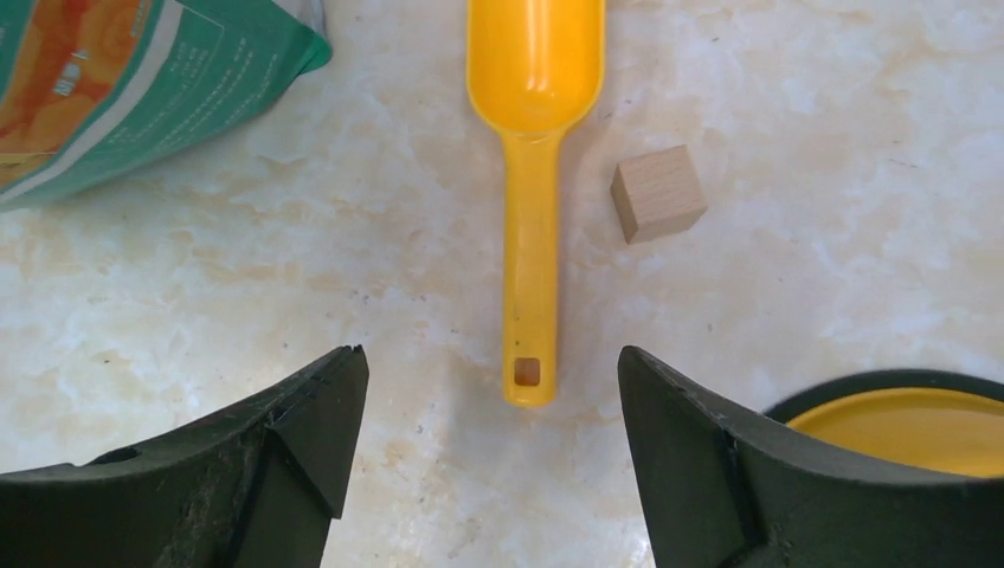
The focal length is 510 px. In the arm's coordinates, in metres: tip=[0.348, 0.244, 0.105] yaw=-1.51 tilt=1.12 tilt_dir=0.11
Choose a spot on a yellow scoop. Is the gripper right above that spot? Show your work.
Yellow scoop: at (534, 38)
Where the gripper would land: (507, 375)
Offset right in the image ≈ 0.014 m
Offset up in the image ≈ 0.148 m
Image right, in the arm's axes = (cos(yaw), sin(yaw)) = (cos(-1.51), sin(-1.51)) = (0.061, -0.998)
Image up, in the arm's axes = (-sin(yaw), cos(yaw)) = (0.998, 0.061)
Move = offset right × image right + offset up × image up = 0.014 × (0.061, -0.998) + 0.148 × (0.998, 0.061) = (0.149, -0.005) m
New position = tip + move = (0.348, 0.244) + (0.149, -0.005) = (0.497, 0.239) m
Length of the move = √(0.149² + (-0.005)²) = 0.149 m
Lined up (within 0.02 m)? 0.149 ≥ 0.02, so no
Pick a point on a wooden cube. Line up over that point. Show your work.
Wooden cube: at (660, 204)
Where the gripper would land: (507, 375)
Offset right in the image ≈ 0.064 m
Offset up in the image ≈ 0.069 m
Image right, in the arm's axes = (cos(yaw), sin(yaw)) = (cos(-1.51), sin(-1.51)) = (0.061, -0.998)
Image up, in the arm's axes = (-sin(yaw), cos(yaw)) = (0.998, 0.061)
Move = offset right × image right + offset up × image up = 0.064 × (0.061, -0.998) + 0.069 × (0.998, 0.061) = (0.073, -0.060) m
New position = tip + move = (0.348, 0.244) + (0.073, -0.060) = (0.421, 0.184) m
Length of the move = √(0.073² + (-0.060)²) = 0.094 m
Already lined up (within 0.02 m)? 0.094 ≥ 0.02, so no
